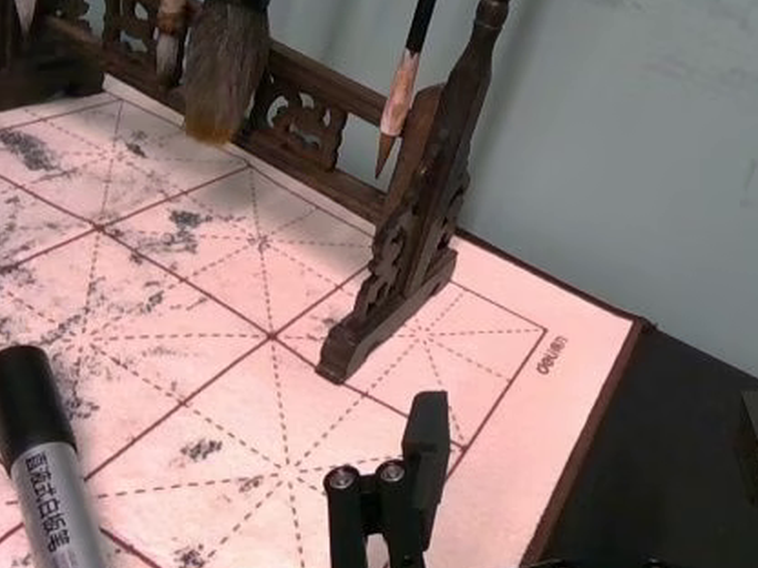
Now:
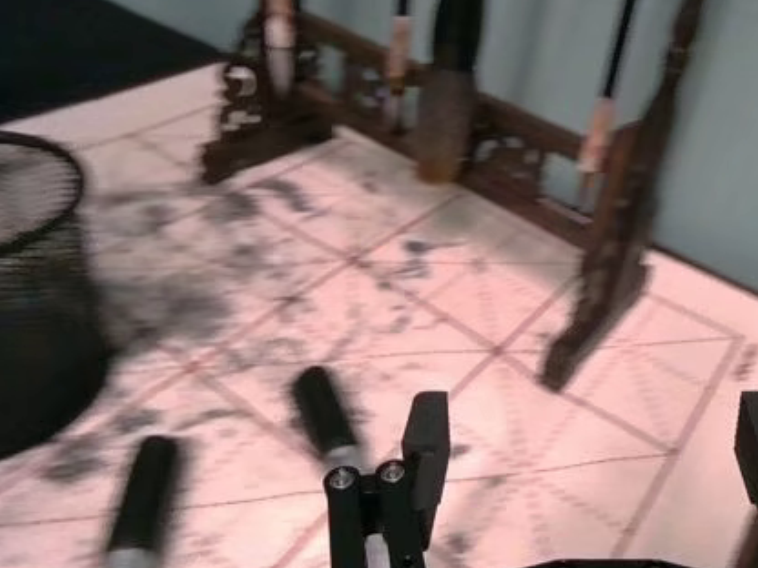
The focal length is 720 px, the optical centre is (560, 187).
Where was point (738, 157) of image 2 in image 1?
[555, 143]
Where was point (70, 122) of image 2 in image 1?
out of view
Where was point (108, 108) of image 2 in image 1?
out of view
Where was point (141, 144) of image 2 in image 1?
out of view
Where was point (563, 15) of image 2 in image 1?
out of view
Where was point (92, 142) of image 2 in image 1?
out of view
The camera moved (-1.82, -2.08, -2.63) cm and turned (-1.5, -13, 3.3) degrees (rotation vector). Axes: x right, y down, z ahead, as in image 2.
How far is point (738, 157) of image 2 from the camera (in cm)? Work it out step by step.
Match in image 1: (555, 143)
Lens distortion: small
Without the rotation = (555, 143) rotated by (1.5, 13, -3.3) degrees = (718, 118)
Shift in y = 118 - 157 = -39 px
Pixels from centre = 118 - 187 = -69 px
Depth = (focal length * move down - pixels from centre * move ahead) / shift = (720 * (-2.08) - (-69) * (-2.63)) / (-39) = (-1497.6 - 181.47) / (-39) = -1679.07 / (-39) = 43.1 cm
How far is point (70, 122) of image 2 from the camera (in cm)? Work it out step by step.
Match in image 1: out of view, so can't triangulate
Depth by eye: about 44.7 cm
